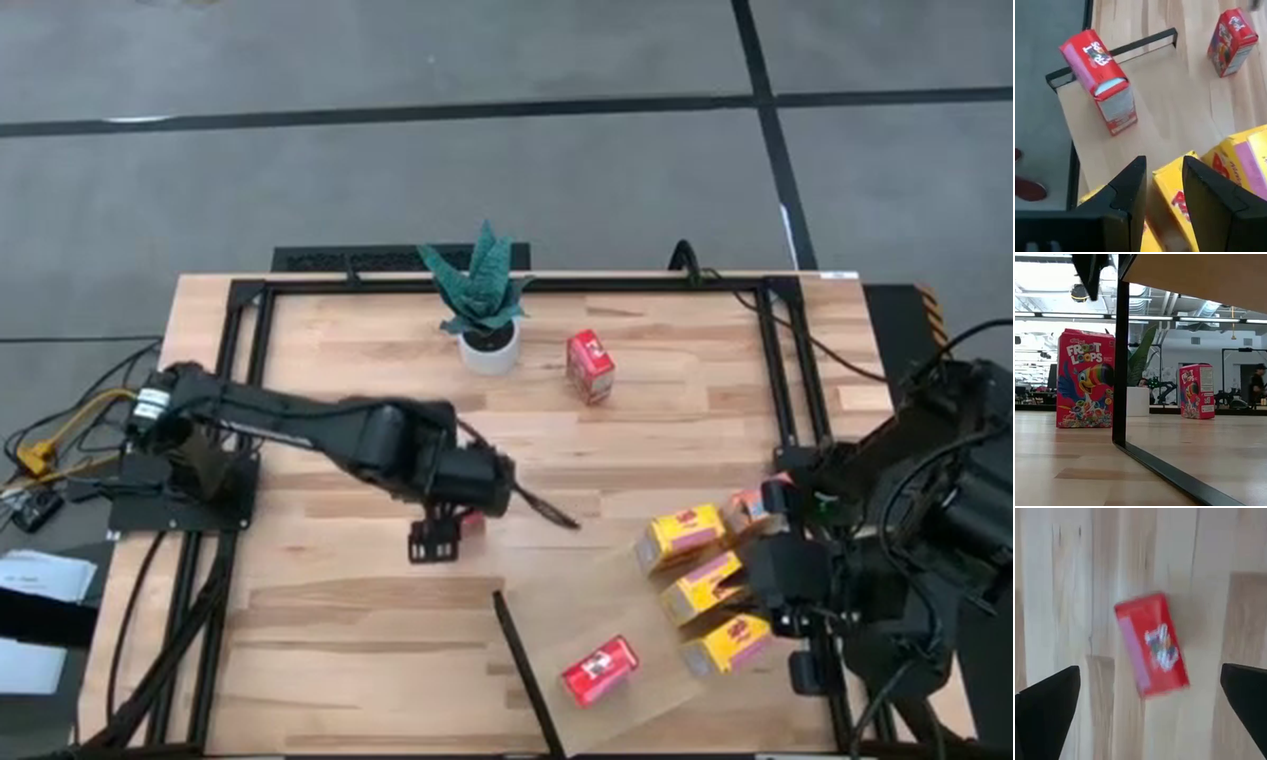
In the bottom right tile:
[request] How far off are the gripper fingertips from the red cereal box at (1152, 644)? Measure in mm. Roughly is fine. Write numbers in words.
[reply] Seventy-two millimetres.
